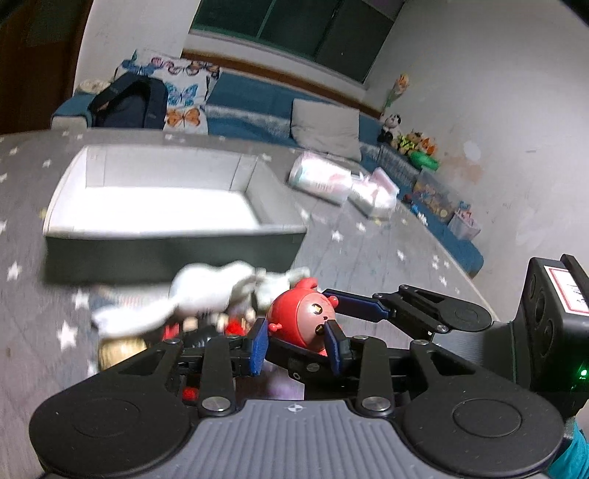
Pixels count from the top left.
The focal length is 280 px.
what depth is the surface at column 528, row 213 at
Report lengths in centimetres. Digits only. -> 143.7
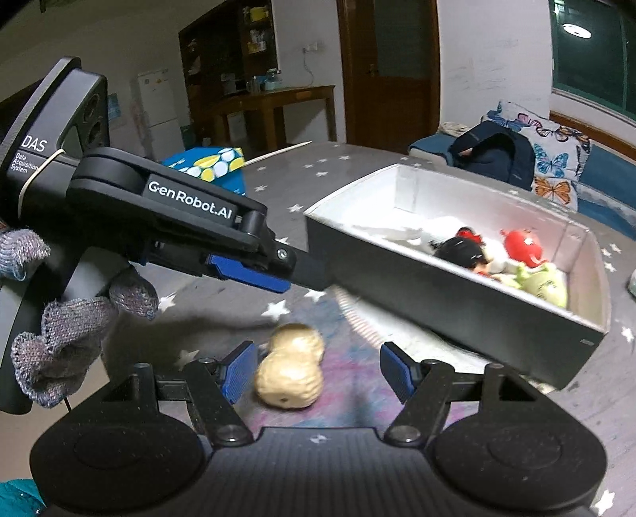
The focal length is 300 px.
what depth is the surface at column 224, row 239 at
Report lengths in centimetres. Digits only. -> 11.2
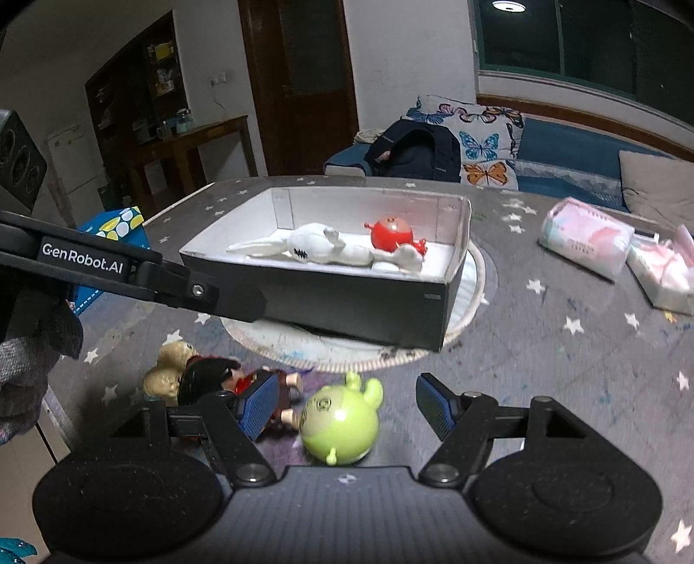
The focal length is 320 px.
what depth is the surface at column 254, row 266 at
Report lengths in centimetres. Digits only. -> 27.9
